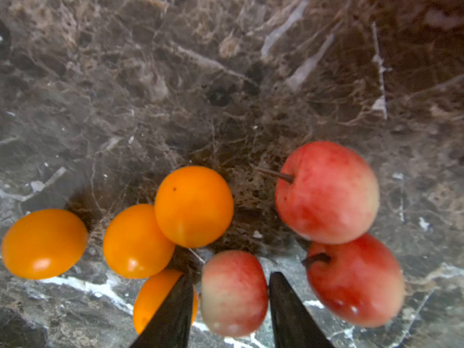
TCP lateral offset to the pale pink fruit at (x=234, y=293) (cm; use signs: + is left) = -0.1
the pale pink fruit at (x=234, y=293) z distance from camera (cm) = 8.1
